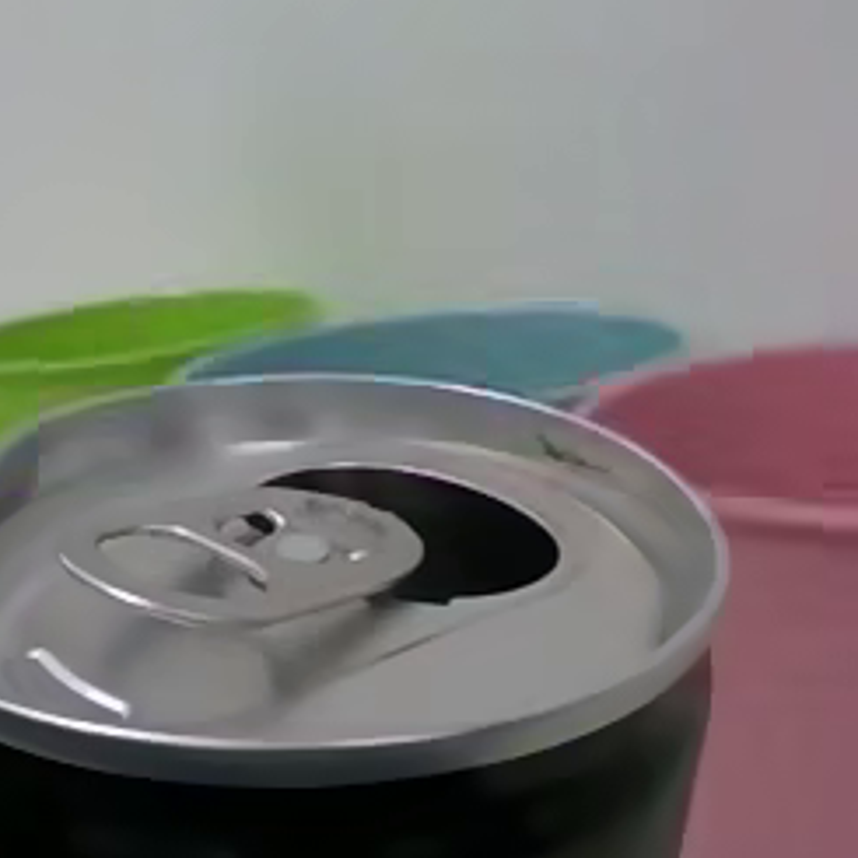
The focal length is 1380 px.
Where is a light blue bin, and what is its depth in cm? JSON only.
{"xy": [548, 351], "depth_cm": 49.2}
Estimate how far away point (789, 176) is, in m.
0.432
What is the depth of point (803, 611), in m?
0.258
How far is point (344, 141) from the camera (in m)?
0.575
